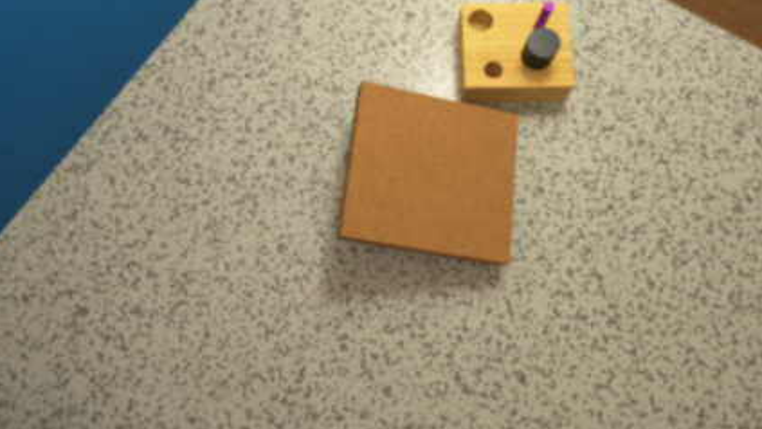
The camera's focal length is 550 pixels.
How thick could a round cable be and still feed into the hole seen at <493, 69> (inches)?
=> 0.7
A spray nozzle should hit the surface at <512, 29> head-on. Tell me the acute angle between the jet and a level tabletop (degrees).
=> 90
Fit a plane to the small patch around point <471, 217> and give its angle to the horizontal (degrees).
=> 15
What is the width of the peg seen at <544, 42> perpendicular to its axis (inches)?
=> 1.2
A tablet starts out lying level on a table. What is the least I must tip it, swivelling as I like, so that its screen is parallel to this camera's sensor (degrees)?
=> 13
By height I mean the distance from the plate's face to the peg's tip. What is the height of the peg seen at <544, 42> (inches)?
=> 1.0
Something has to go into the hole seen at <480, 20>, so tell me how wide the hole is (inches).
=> 1.0
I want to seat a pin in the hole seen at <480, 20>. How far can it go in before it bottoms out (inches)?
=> 0.7
